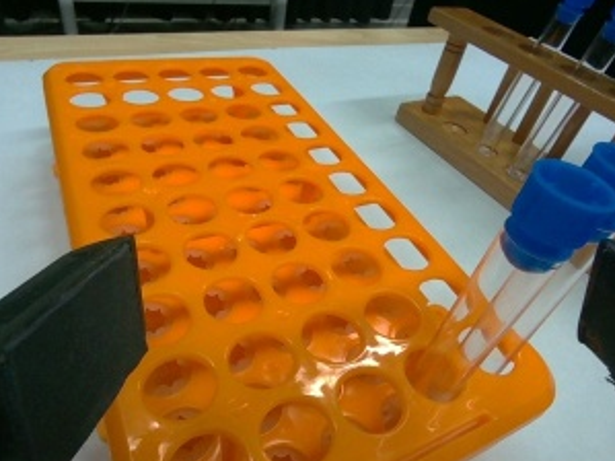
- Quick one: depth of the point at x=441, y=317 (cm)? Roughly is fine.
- Depth: 15 centimeters.
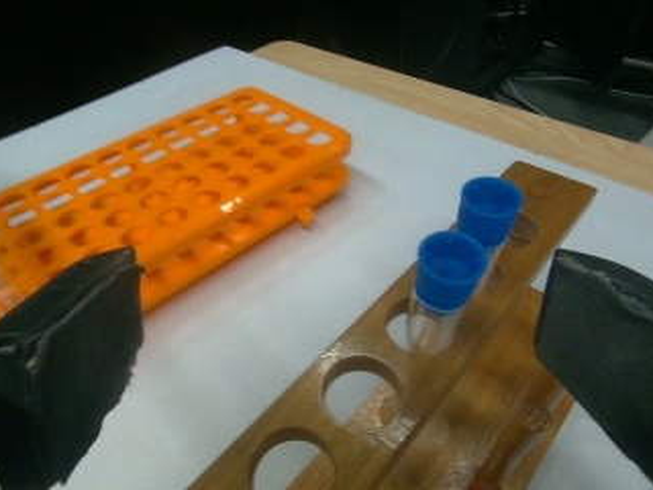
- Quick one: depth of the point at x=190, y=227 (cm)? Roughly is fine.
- Depth: 24 centimeters.
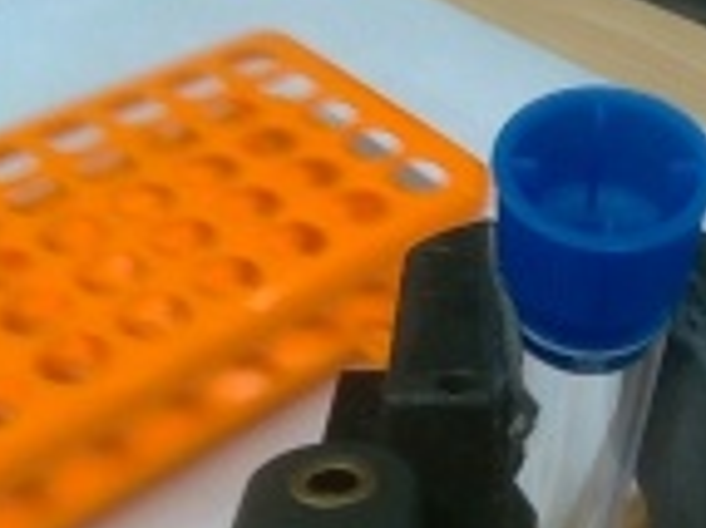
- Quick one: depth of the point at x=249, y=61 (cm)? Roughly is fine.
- Depth: 39 centimeters.
